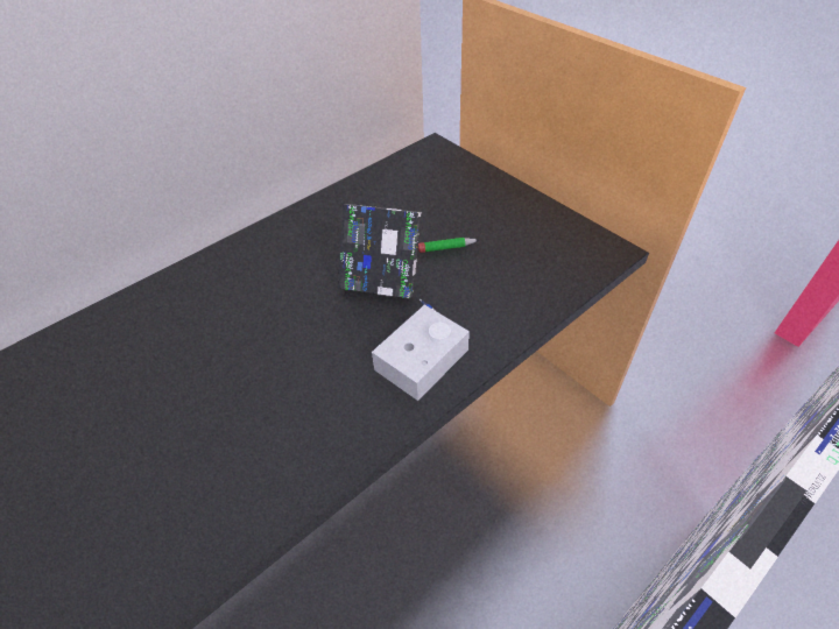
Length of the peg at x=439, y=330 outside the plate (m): 0.01
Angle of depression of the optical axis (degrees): 48
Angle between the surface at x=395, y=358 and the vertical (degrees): 89
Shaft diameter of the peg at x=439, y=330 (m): 0.04
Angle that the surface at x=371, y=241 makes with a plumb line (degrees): 34
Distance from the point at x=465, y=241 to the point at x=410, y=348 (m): 0.30
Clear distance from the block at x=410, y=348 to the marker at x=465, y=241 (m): 0.18
